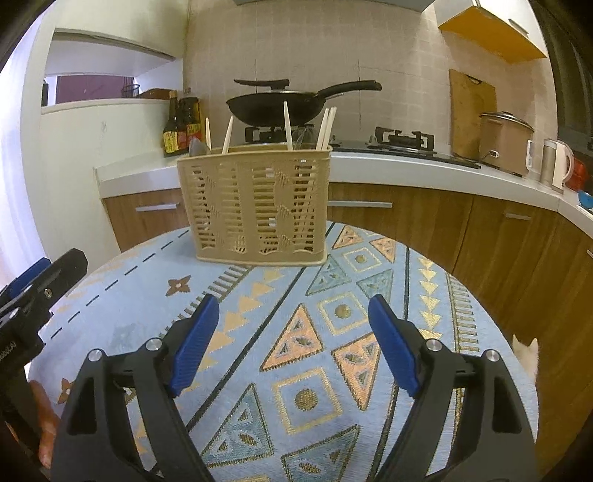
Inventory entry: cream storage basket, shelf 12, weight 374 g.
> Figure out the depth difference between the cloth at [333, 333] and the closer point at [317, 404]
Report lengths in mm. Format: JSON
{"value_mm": 61}
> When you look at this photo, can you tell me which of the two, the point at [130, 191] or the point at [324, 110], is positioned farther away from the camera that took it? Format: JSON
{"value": "point at [324, 110]"}
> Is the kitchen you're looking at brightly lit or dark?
Brightly lit
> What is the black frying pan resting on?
The black frying pan is resting on the gas hob.
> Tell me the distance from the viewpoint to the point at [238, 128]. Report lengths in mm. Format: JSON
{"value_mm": 920}
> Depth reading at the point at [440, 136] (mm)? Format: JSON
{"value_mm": 841}
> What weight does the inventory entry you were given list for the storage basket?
374 g
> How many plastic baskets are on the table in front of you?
There is one plastic basket on the table.
